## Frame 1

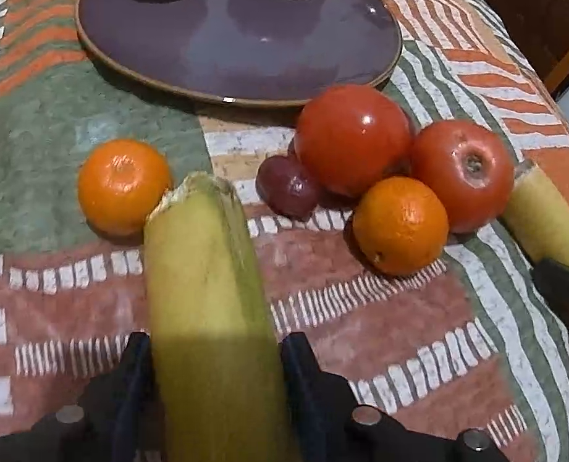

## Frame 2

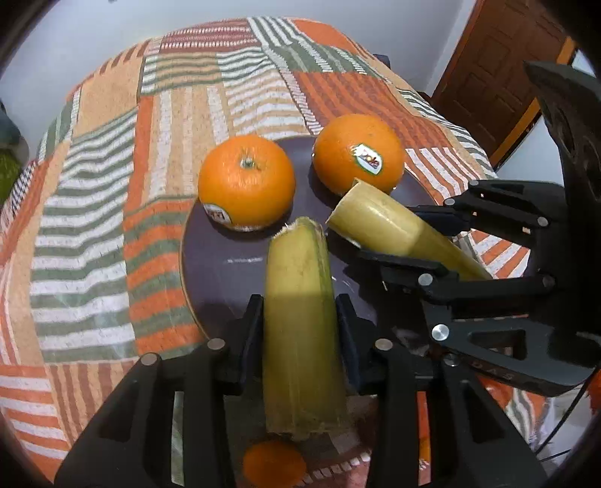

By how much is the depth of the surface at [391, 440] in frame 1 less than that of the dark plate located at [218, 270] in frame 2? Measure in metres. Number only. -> 0.067
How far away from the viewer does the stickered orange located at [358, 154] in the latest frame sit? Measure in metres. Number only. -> 0.132
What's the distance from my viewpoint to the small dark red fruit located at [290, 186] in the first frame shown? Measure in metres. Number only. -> 0.144
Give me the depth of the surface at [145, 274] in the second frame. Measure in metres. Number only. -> 0.134
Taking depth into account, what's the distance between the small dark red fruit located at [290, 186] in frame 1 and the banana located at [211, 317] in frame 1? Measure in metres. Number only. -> 0.066
